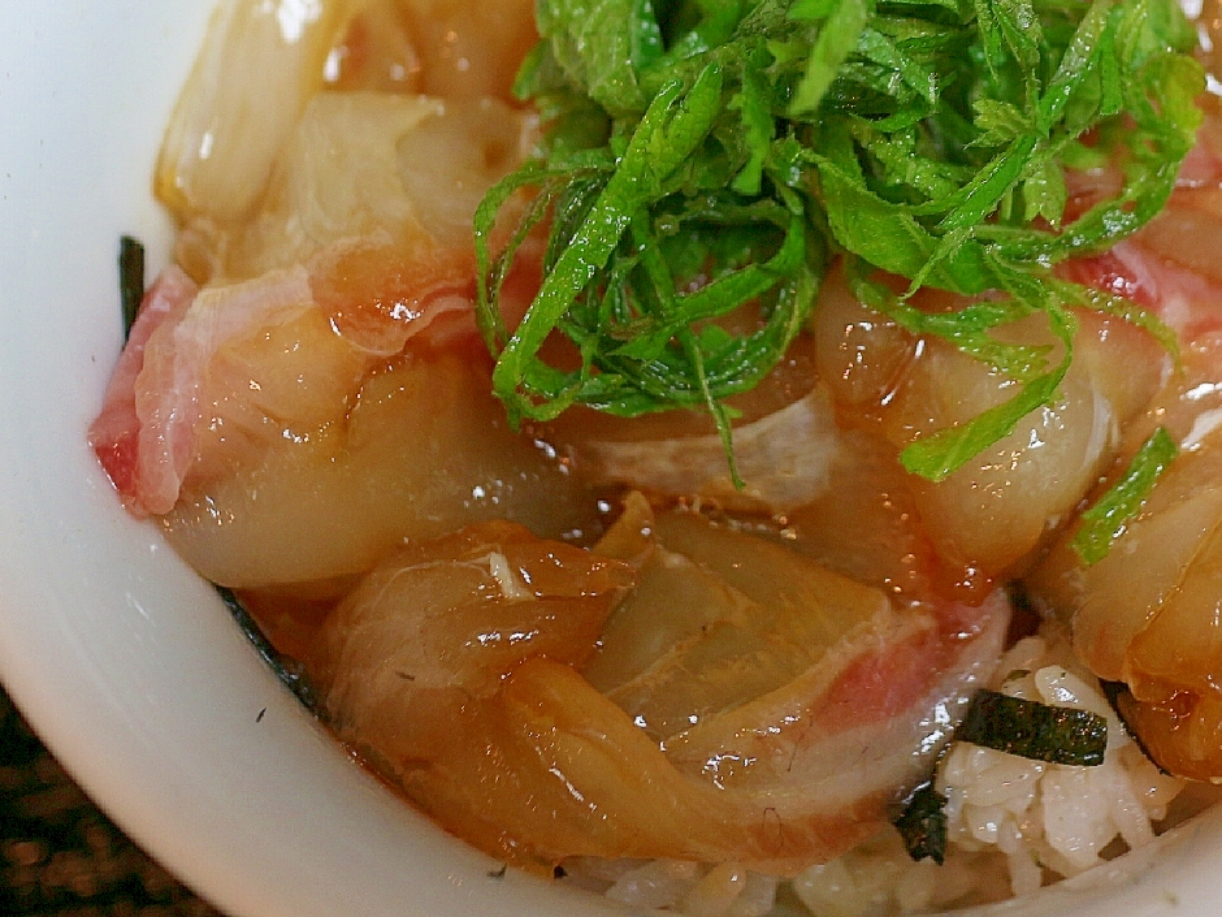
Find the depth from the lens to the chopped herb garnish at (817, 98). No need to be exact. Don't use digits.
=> sixteen centimetres
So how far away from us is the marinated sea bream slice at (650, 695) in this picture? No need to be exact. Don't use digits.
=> sixteen centimetres
